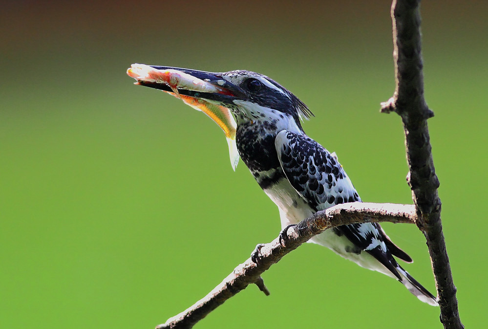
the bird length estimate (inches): 10
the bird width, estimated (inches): 3
